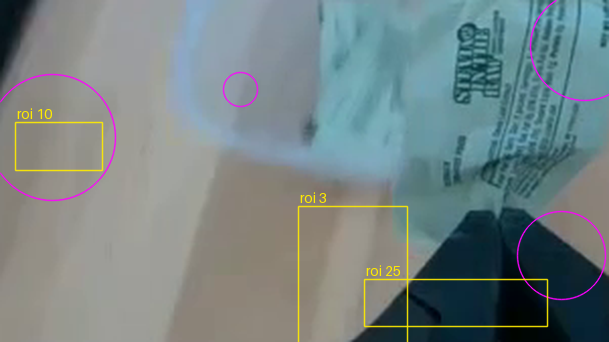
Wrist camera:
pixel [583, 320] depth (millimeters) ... 65
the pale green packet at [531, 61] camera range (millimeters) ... 101
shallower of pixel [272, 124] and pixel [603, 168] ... pixel [603, 168]
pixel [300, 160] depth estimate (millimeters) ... 225
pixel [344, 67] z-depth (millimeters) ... 226
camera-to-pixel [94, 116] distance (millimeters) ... 253
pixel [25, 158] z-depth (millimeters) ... 255
